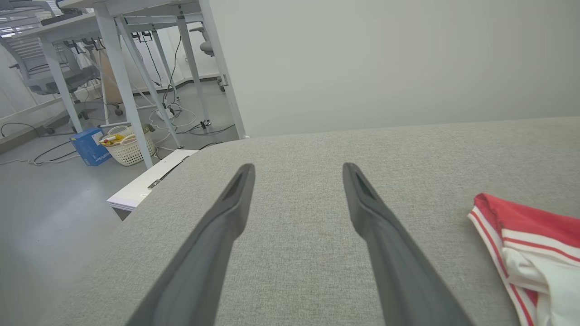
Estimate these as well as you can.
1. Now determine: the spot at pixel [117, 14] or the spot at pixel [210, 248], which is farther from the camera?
spot at pixel [117, 14]
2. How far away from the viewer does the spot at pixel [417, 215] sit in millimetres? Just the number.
241
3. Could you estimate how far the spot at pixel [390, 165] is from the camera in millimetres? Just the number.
321
